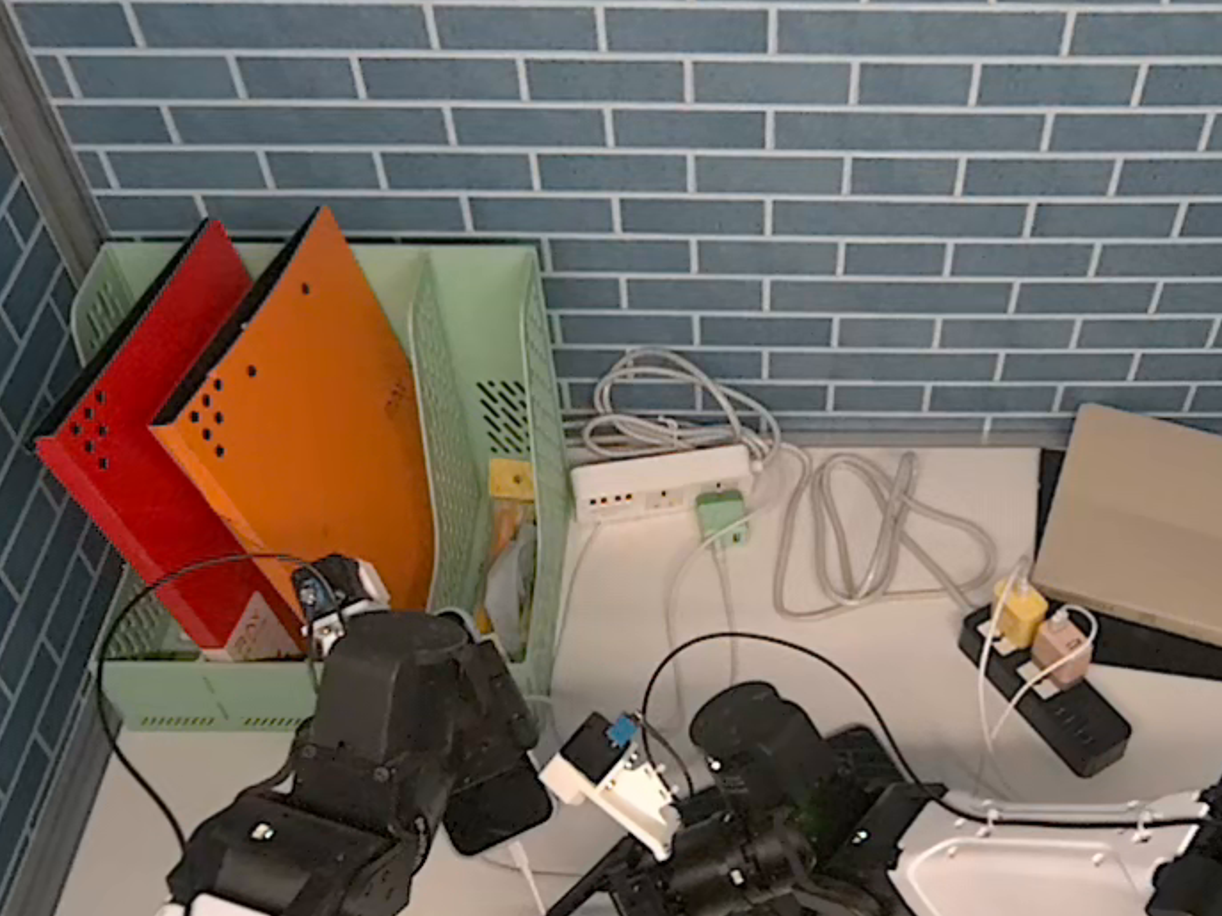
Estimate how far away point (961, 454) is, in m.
1.231
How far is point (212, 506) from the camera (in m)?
0.855
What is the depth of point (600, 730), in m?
0.787
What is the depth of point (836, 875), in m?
0.718
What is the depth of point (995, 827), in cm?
64.5
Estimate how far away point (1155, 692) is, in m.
1.077
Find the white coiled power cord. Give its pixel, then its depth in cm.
(844, 522), 117.9 cm
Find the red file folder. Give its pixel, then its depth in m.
(104, 450), 0.843 m
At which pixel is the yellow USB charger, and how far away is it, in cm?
(1018, 610), 102.5 cm
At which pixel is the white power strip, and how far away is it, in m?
(648, 488), 1.149 m
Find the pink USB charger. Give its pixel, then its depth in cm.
(1062, 646), 100.0 cm
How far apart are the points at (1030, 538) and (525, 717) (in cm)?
56.8
